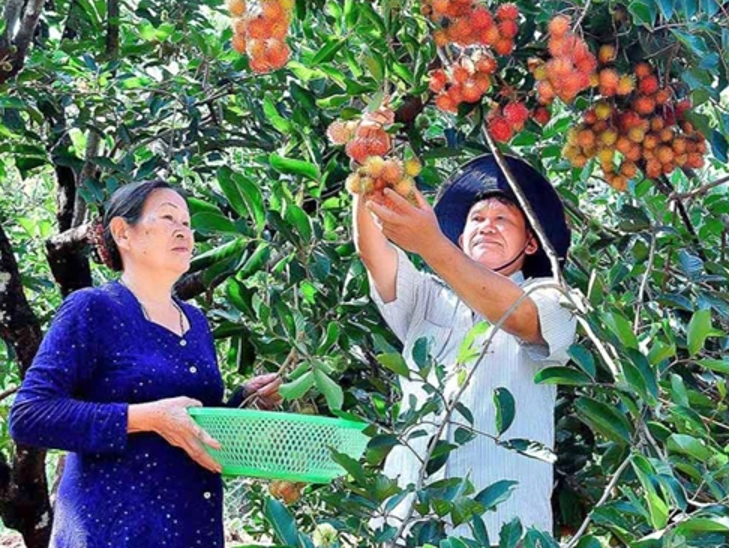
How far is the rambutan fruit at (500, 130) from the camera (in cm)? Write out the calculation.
Edges: (500, 115), (500, 142)
True size ≈ 5.9 cm
Size in pixels = 142 - 115 = 27 px
Focal length ≈ 2030 px
Depth = focal length × true size / size in pixels = 2030 × 5.9 / 27 = 443.6 cm
